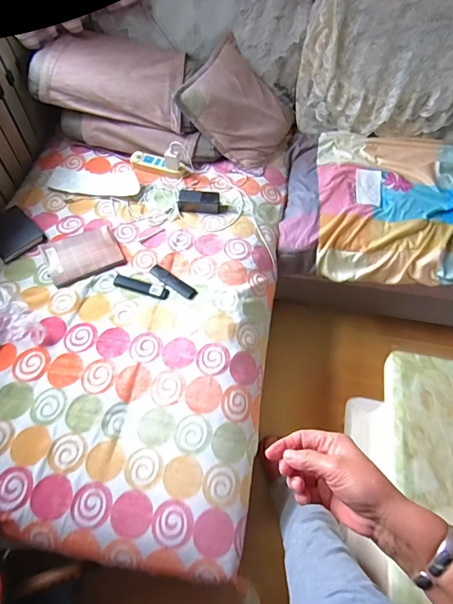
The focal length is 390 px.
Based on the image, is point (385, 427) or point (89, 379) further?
point (385, 427)

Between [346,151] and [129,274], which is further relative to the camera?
[346,151]

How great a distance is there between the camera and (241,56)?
1347 millimetres

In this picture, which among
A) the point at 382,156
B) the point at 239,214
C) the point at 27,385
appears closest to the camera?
the point at 27,385

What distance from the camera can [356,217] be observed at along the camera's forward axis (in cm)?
121.6

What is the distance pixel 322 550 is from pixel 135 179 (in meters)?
1.122

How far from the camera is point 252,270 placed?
1.108 metres

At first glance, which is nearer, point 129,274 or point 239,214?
point 129,274

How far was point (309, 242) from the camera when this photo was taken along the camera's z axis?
117.0 cm

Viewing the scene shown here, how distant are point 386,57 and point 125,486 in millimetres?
1440

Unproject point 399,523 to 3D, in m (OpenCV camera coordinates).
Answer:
(0.150, 0.192, 0.334)

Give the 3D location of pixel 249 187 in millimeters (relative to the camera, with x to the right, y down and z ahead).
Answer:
(76, -376, 1262)

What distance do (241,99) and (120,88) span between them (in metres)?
0.405

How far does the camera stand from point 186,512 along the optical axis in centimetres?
79.5

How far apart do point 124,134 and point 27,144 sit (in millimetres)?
343

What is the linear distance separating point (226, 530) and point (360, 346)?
2.777 feet

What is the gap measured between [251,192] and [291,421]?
2.531ft

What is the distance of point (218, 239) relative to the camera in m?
1.148

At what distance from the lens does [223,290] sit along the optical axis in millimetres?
1049

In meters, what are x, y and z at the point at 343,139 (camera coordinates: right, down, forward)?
(0.413, -0.575, 1.364)

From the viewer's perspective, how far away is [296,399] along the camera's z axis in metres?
1.353

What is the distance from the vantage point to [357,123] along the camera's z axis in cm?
135.7

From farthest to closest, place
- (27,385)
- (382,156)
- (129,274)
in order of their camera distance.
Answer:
(382,156) → (129,274) → (27,385)
